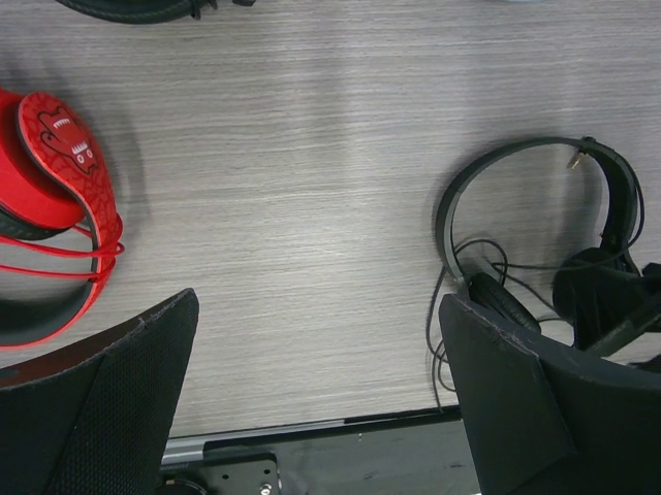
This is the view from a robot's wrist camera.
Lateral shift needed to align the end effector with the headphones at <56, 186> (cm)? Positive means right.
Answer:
-15.5
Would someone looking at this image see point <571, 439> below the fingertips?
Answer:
yes
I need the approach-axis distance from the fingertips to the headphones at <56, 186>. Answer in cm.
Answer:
9.7
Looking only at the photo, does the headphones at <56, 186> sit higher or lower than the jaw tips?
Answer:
higher
